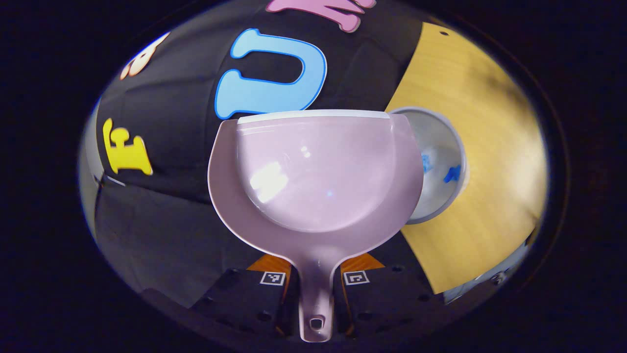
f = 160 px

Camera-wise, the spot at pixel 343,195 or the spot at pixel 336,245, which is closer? the spot at pixel 336,245
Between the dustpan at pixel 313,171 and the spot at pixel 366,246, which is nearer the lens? the spot at pixel 366,246
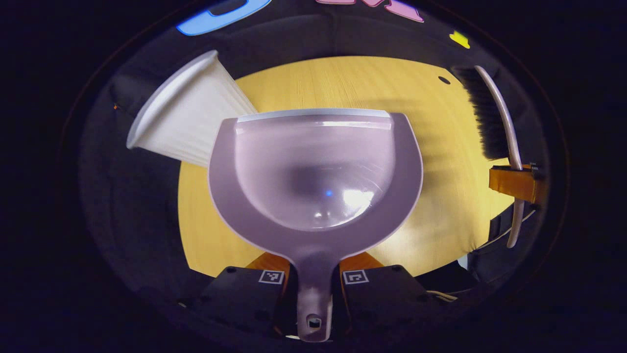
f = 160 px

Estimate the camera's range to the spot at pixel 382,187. 0.138 metres
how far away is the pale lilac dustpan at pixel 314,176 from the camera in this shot 0.146 metres
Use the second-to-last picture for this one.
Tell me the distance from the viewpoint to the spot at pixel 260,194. 0.144 metres
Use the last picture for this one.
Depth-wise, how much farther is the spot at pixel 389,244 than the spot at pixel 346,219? 0.089 metres
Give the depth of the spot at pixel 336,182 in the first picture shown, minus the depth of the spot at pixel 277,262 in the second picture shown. 0.050 metres
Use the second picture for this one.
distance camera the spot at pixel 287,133 0.145 metres
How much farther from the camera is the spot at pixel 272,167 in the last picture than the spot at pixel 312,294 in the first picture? 0.065 metres
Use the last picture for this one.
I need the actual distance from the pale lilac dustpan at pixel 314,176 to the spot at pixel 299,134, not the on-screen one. 0.048 metres
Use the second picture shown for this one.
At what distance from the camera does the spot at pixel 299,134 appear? 0.144 metres
